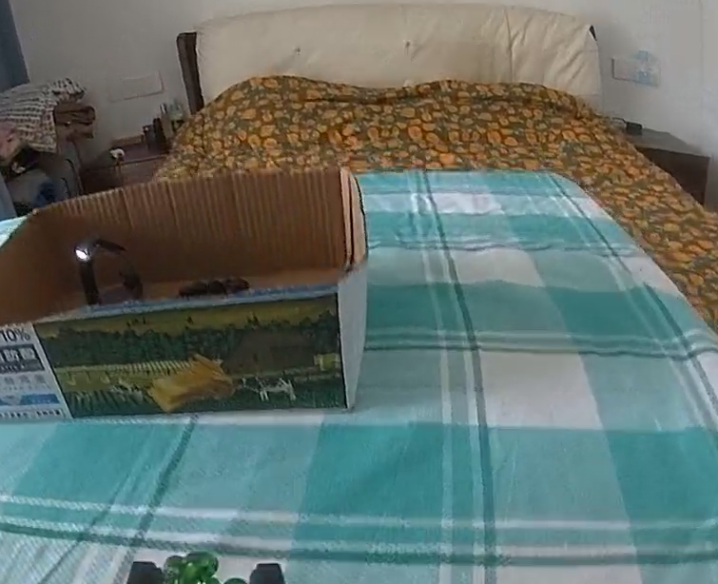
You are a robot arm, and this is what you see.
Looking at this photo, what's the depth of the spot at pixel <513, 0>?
2253 millimetres
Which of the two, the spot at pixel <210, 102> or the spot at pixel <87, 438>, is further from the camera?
the spot at pixel <210, 102>
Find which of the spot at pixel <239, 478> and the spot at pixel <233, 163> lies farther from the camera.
the spot at pixel <233, 163>
